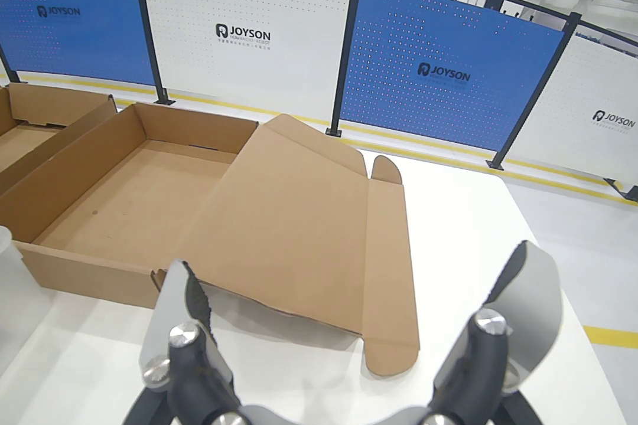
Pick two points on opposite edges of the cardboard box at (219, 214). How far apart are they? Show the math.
Actual size ≈ 48.2 cm
Opposite edges: (39, 167), (410, 265)
Apparent size = √((410 − 39)² + (265 − 167)²) = 384 px
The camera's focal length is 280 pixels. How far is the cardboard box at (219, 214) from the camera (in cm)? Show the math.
Depth = focal length × actual size / apparent size = 280 × 48.2 / 384 = 35.1 cm
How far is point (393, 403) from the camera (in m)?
0.263
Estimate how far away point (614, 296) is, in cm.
154.8
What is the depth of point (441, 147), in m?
2.554
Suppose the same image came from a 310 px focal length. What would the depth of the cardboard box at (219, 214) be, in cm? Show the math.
Depth = focal length × actual size / apparent size = 310 × 48.2 / 384 = 38.9 cm
